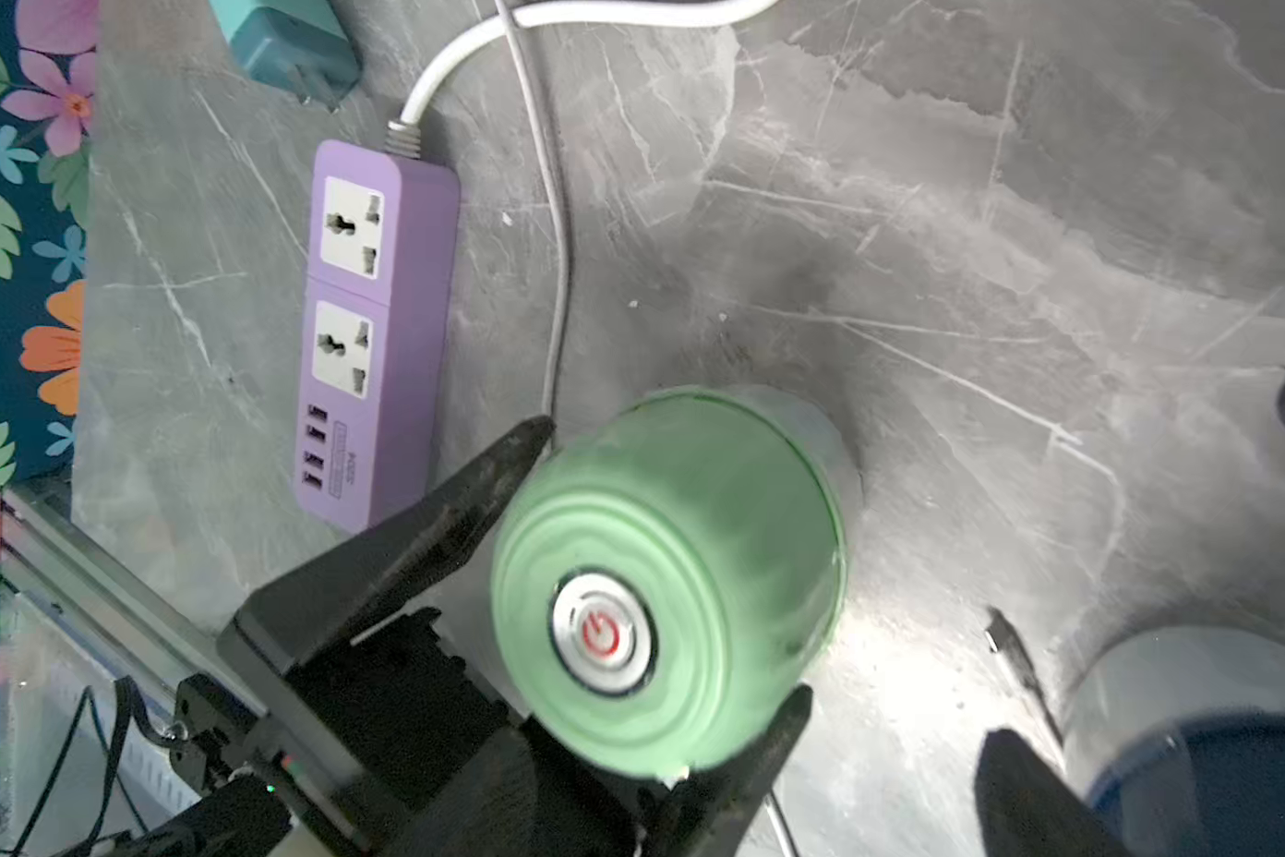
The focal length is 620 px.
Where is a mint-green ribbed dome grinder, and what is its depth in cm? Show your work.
Pixel: (674, 551)
Edges: (540, 469), (809, 661)
Span in the image = sqrt((809 - 540)^2 + (661 - 469)^2) = 330 px
Physical span ≈ 7.7 cm
Distance = focal length * physical span / span in the image = 620 * 7.7 / 330 = 14.5 cm
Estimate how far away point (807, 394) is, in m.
0.230
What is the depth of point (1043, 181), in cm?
19.4
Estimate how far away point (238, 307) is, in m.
0.340
